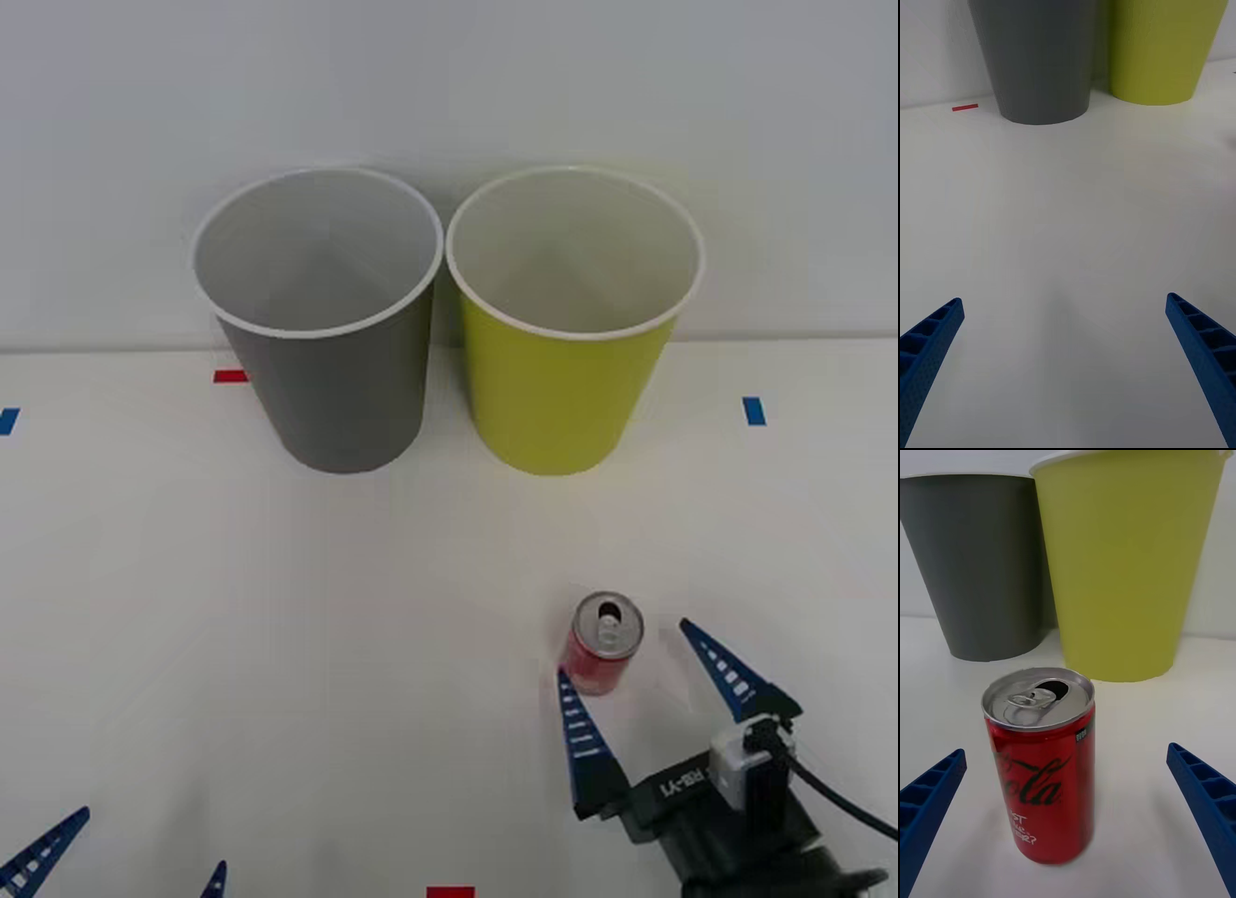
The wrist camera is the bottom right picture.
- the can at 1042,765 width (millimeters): 47
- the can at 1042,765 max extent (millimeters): 108
